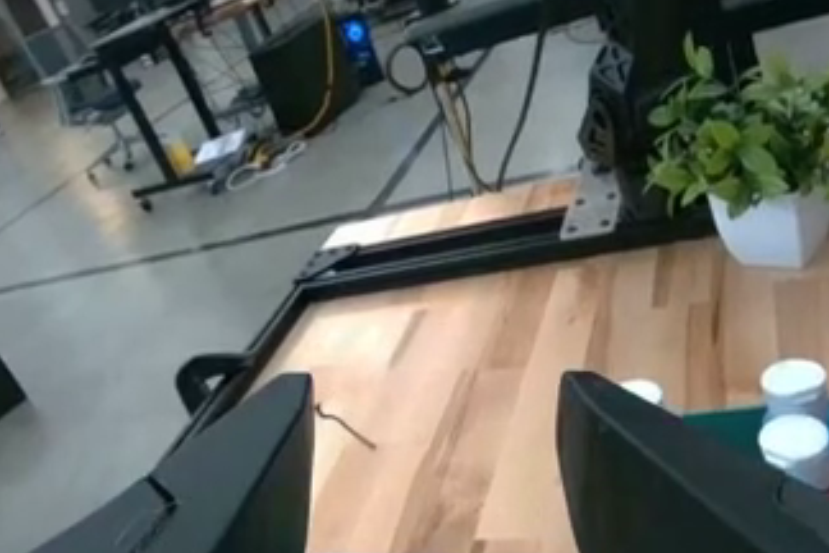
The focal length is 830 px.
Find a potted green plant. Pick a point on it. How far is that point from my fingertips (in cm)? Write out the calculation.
Where the fingertips would meet: pixel (440, 403), depth ≈ 11.0 cm
Potted green plant: pixel (756, 139), depth ≈ 54.7 cm
Ahead = object depth - fingertip depth = 54.7 - 11.0 = 43.7 cm
Right of the fingertips ≈ 25.0 cm
Down from the fingertips ≈ -9.8 cm
Straight-line distance = sqrt(ahead^2 + right^2 + down^2) = sqrt(43.7^2 + 25.0^2 + (-9.8)^2) = 51.3 cm
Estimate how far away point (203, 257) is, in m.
3.907
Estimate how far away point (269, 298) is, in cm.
322.1
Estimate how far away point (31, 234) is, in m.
5.085
